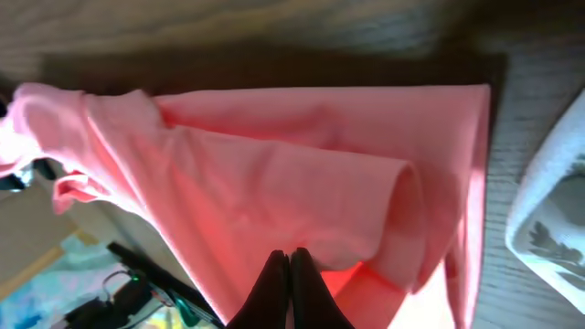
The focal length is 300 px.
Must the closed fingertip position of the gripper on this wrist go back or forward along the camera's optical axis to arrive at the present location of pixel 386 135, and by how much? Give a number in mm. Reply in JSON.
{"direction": "forward", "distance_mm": 26}

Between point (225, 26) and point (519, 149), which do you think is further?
point (225, 26)

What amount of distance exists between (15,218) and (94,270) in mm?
326

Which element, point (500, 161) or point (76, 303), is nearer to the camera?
point (500, 161)

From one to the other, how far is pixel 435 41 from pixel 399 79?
0.058 ft

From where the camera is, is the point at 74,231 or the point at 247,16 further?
the point at 74,231

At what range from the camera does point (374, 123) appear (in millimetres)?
121

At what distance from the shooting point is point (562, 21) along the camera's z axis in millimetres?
77

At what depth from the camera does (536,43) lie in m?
0.082

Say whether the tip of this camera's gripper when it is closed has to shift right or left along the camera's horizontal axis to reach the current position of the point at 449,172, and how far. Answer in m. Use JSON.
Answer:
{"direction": "right", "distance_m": 0.061}

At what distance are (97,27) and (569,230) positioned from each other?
276 mm

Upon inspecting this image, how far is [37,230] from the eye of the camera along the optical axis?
3.124 feet

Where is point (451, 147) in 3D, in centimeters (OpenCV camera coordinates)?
(5.9, -0.6, 10.8)

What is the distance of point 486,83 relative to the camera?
9.5cm

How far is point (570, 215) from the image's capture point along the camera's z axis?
8.7cm

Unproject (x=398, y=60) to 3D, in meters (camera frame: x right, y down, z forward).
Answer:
(0.039, -0.037, 0.106)

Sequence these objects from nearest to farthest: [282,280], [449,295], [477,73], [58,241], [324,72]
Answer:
1. [282,280]
2. [477,73]
3. [324,72]
4. [449,295]
5. [58,241]

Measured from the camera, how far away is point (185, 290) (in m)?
0.531

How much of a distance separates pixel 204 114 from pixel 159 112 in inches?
1.56

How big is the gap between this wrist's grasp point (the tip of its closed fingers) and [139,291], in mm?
647

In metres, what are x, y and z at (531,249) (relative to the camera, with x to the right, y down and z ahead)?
(0.078, 0.028, 0.095)

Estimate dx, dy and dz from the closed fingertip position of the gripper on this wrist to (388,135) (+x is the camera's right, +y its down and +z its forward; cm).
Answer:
(4.0, -4.6, 2.5)

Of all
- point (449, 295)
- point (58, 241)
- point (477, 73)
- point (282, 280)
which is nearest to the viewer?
point (282, 280)

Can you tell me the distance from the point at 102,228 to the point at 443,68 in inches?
33.27

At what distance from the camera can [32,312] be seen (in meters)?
0.968

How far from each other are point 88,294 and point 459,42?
1377 mm

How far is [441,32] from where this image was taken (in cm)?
9.4
